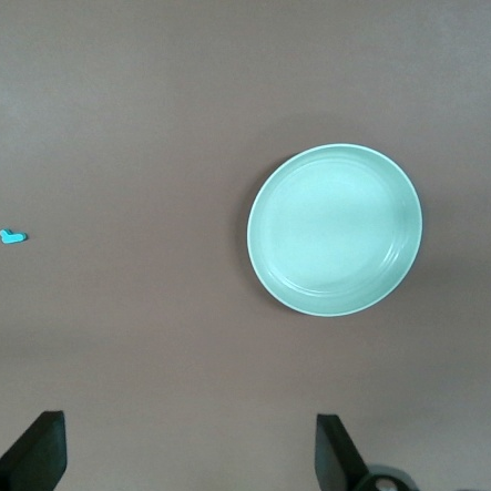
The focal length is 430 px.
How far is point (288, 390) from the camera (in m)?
0.569
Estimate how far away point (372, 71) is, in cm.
45.9
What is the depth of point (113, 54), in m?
0.449
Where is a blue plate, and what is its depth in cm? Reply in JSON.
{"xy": [335, 224], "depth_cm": 50.3}
